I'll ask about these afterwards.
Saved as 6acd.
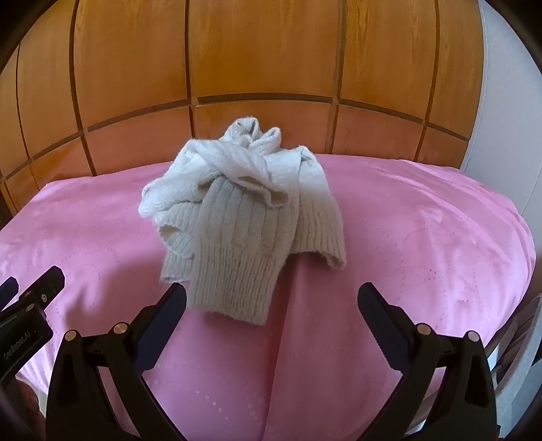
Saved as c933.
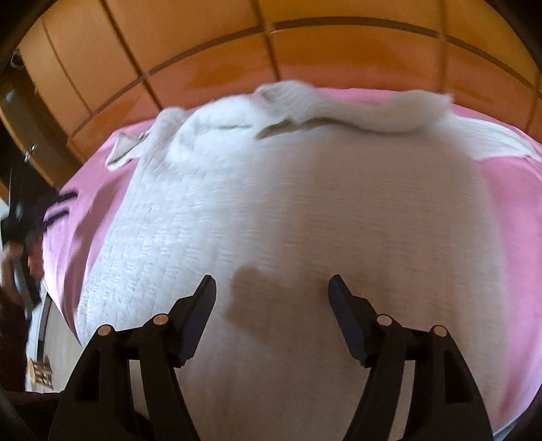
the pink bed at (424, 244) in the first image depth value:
26.1 cm
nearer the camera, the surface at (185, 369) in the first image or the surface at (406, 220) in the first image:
the surface at (185, 369) in the first image
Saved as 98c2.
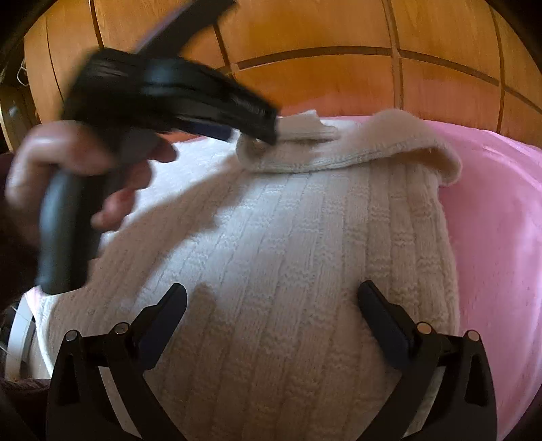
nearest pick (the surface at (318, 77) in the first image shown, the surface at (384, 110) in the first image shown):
the surface at (318, 77) in the first image shown
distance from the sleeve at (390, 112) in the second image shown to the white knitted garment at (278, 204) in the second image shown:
20.9 cm
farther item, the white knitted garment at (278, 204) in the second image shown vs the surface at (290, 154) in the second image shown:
the surface at (290, 154) in the second image shown
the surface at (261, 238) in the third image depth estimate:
13.9 cm
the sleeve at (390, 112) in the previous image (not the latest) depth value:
21.7 cm
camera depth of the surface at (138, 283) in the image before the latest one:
16.6 cm
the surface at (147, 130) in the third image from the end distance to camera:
42.6 cm
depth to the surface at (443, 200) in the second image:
15.2 cm
